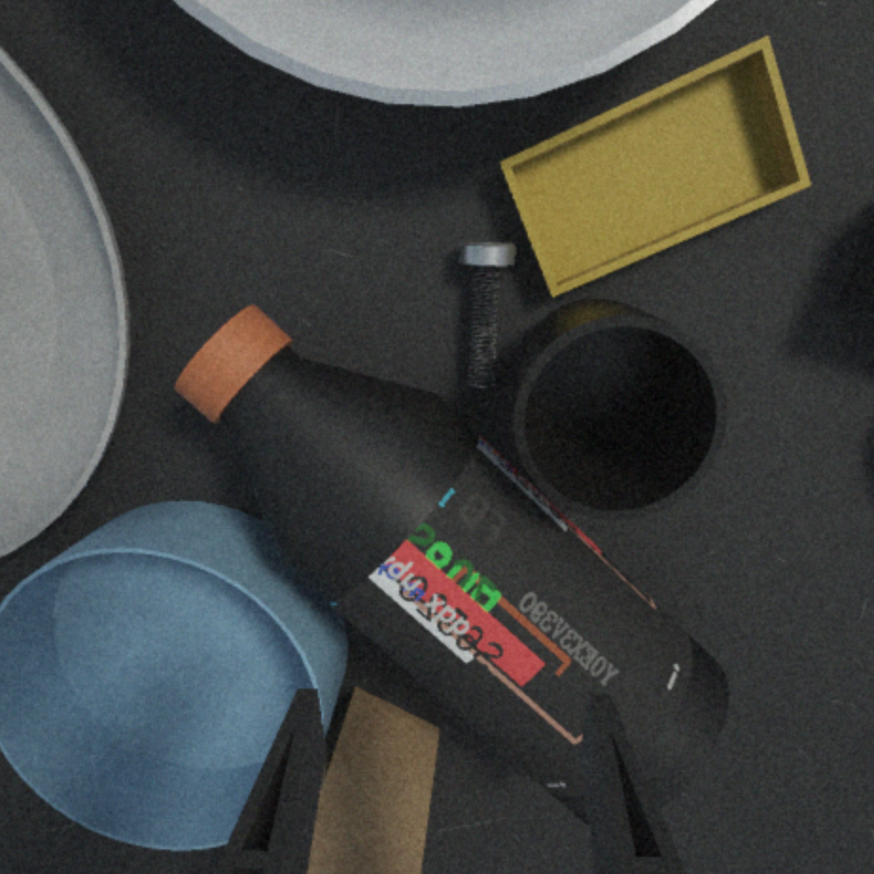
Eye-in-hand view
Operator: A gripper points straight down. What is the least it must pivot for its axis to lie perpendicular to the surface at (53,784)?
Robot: 88°
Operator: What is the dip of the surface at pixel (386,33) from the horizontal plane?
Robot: 46°
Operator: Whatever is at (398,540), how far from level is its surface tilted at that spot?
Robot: 11°
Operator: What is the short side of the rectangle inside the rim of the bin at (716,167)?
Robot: 3 cm
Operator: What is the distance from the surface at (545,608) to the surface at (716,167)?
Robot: 12 cm
